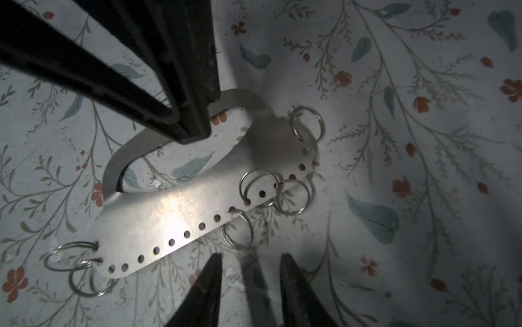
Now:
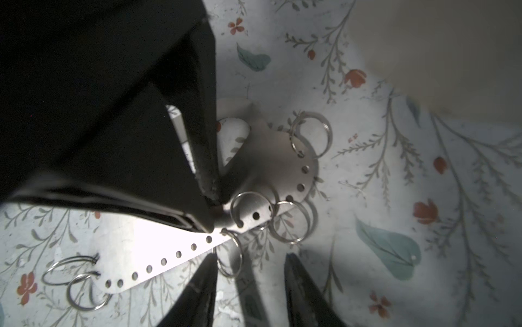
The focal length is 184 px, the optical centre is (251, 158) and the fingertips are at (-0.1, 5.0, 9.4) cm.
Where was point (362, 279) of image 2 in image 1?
[354, 246]
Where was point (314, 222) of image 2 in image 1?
[313, 199]
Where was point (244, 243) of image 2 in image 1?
[251, 221]
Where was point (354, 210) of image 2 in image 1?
[345, 188]
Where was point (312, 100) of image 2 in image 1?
[308, 96]
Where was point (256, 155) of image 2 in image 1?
[260, 141]
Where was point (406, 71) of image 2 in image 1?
[382, 75]
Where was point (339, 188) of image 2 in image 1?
[333, 170]
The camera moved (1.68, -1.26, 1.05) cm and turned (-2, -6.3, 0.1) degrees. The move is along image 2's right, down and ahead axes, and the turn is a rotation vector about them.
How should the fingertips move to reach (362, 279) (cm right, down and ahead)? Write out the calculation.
In image 1: (354, 246)
Lens distortion: small
With the camera's turn undone = (354, 246) rotated by (2, 6.3, -0.1) degrees = (381, 244)
Disparity in y = 244 − 279 = -35 px
Pixels from centre = 244 − 158 = 86 px
Depth = (focal length × move down − pixels from centre × move ahead) ÷ disparity = (184 × (-1.26) − 86 × 1.05) ÷ (-35) = (-231.84 − 90.3) ÷ (-35) = -322.14 ÷ (-35) = 9.2 cm
Right of the camera ≈ 5.6 cm
Down from the camera ≈ 5.7 cm
Offset = (right, down, depth) − fingertips = (5.6, 5.7, 9.2) − (-0.1, 5.0, 9.4) = (5.7, 0.7, -0.2) cm
Between the fingers? no
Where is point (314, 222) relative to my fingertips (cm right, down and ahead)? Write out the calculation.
In image 1: (313, 199)
Lens distortion: small
With the camera's turn undone = (313, 199) rotated by (2, 6.3, -0.1) degrees = (336, 194)
Disparity in y = 194 − 222 = -28 px
Pixels from centre = 194 − 158 = 36 px
Depth = (focal length × move down − pixels from centre × move ahead) ÷ disparity = (184 × (-1.26) − 36 × 1.05) ÷ (-28) = (-231.84 − 37.8) ÷ (-28) = -269.64 ÷ (-28) = 9.6 cm
Right of the camera ≈ 3.3 cm
Down from the camera ≈ 3.1 cm
Offset = (right, down, depth) − fingertips = (3.3, 3.1, 9.6) − (-0.1, 5.0, 9.4) = (3.4, -1.9, 0.2) cm
Between the fingers? maybe
